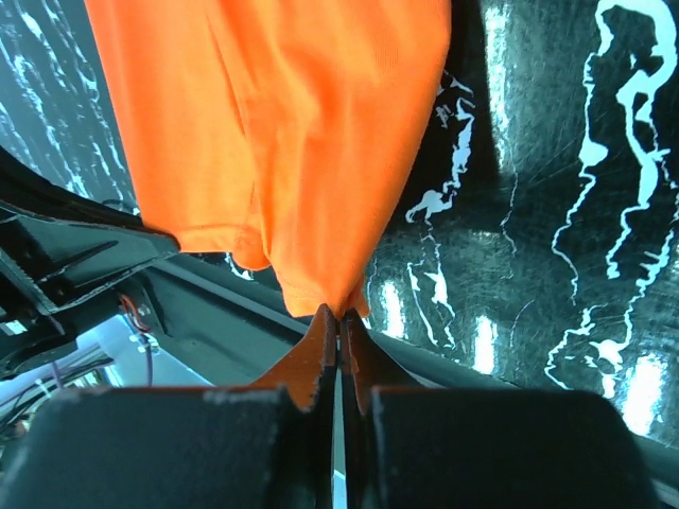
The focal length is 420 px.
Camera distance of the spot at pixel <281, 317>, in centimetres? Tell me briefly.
Relative to the camera, the spot at pixel <281, 317> sits at a depth of 28.8 cm.
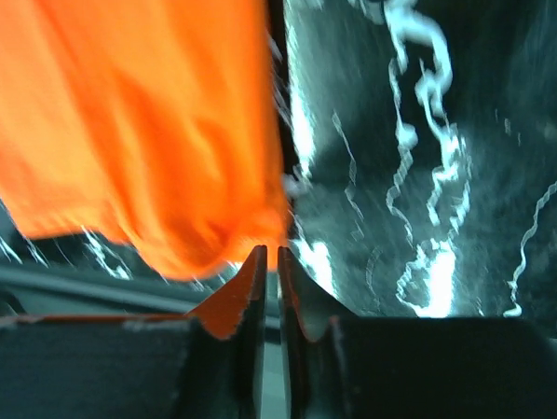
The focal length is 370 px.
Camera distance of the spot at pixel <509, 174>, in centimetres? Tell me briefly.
Relative to the camera, the spot at pixel <509, 174> sits at a depth of 13.2 cm.
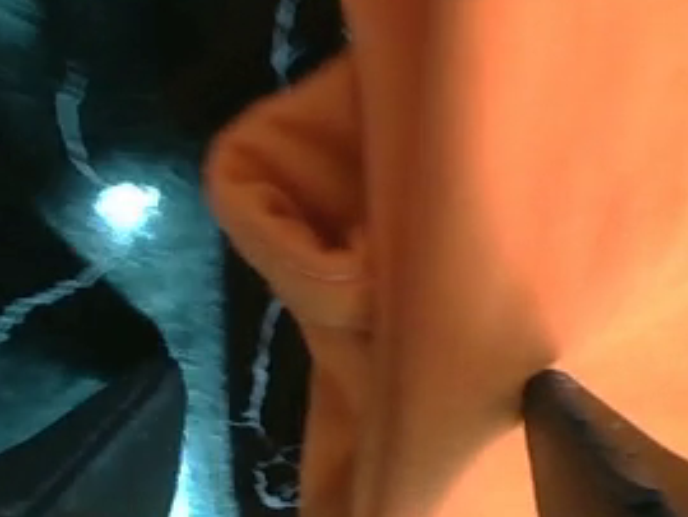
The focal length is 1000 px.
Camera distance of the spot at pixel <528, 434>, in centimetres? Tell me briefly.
Relative to the camera, the spot at pixel <528, 434> sits at a depth of 14.6 cm.
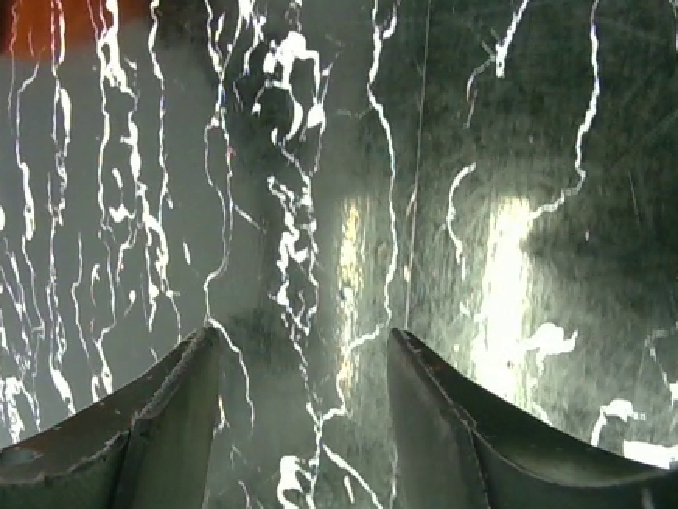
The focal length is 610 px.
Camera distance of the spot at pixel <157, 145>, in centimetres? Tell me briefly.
Relative to the camera, the spot at pixel <157, 145> sits at a depth of 31.5 cm.
